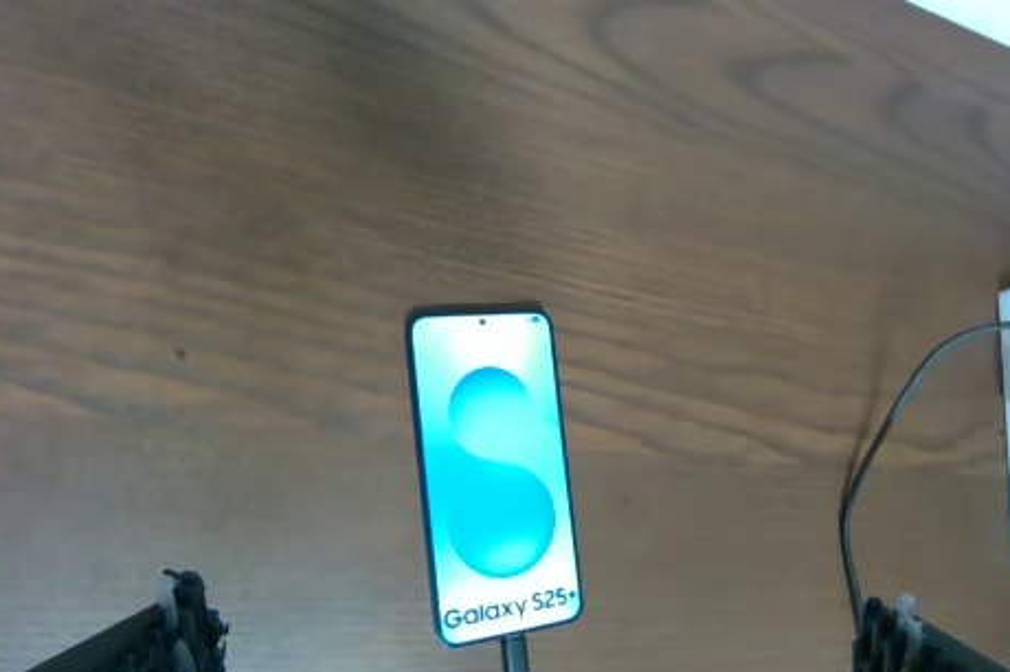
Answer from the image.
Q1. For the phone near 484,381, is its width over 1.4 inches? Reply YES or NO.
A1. YES

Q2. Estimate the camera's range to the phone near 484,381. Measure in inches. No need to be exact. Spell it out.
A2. Fourteen inches

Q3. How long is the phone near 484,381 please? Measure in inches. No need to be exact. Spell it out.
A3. Six inches

